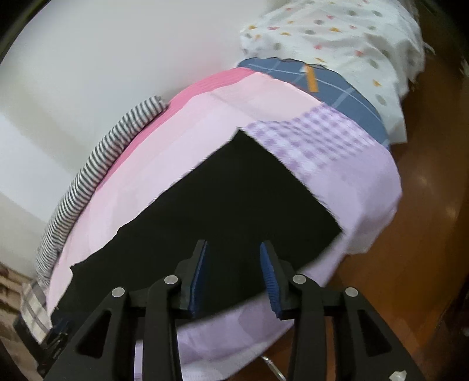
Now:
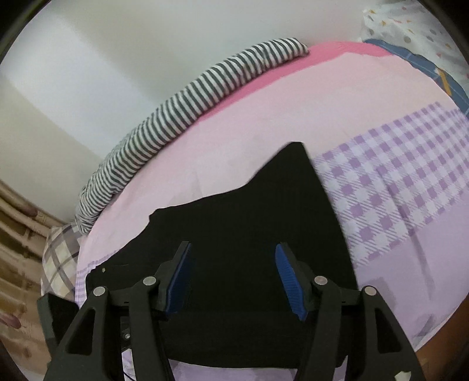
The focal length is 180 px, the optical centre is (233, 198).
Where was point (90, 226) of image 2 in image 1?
[49, 279]
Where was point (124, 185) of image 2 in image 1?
[62, 244]
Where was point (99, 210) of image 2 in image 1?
[51, 266]
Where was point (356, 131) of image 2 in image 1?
[152, 197]
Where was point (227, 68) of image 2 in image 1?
[105, 145]
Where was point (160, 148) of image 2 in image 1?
[78, 215]
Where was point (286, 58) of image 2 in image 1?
[146, 121]
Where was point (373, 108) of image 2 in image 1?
[174, 167]
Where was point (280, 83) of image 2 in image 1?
[135, 152]
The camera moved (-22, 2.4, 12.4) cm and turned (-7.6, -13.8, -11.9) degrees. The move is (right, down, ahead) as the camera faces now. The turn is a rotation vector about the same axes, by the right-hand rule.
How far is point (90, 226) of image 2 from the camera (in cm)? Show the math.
Match in image 1: (49, 279)
Lens distortion: too large to triangulate
Depth ≈ 53.1 cm
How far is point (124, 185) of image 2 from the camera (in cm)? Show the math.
Match in image 1: (62, 244)
Lens distortion: too large to triangulate
Depth ≈ 47.4 cm
